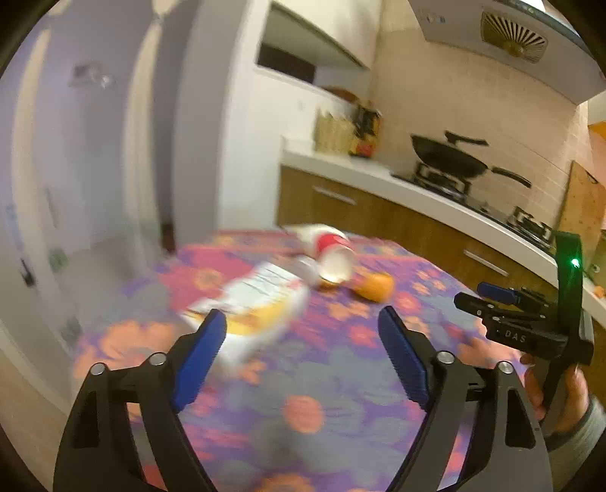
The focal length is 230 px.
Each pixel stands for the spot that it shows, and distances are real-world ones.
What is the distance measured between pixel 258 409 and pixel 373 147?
1115 mm

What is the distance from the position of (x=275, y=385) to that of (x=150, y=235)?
0.847m

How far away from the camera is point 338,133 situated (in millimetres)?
792

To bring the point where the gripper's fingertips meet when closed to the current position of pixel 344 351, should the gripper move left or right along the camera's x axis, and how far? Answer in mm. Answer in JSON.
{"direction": "right", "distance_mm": 45}

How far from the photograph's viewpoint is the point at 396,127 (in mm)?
976

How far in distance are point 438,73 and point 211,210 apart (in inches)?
46.36

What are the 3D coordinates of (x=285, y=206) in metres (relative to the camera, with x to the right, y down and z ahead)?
(-0.064, -0.157, 0.812)

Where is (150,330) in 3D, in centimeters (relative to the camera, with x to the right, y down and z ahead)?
(-16.9, 8.8, 20.6)

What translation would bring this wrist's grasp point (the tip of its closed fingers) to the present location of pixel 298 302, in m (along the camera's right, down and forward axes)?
(-0.004, 0.014, 0.086)

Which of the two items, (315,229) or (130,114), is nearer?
(315,229)

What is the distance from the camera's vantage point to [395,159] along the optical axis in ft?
3.406

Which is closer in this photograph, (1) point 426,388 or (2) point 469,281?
(1) point 426,388

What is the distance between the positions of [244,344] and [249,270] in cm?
17.4

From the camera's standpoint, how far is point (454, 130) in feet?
2.649

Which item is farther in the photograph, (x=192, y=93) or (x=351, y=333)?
(x=192, y=93)

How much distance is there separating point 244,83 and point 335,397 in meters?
0.665

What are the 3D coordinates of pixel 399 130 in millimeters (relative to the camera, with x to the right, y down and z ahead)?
(476, -594, 974)

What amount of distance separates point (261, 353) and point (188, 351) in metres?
0.155

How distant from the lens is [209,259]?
33.7 centimetres

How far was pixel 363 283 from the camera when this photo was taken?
29.6 centimetres

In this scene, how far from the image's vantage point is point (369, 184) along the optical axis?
1.964 feet

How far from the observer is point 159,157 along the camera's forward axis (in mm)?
679

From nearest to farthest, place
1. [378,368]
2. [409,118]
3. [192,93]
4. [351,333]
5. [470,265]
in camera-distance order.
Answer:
[378,368]
[351,333]
[470,265]
[192,93]
[409,118]

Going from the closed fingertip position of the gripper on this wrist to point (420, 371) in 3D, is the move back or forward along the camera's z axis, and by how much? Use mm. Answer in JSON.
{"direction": "back", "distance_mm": 64}

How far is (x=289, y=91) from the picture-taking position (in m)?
0.616

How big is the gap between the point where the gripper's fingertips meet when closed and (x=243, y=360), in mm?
81

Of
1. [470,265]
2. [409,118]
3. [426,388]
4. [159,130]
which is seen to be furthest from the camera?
[409,118]
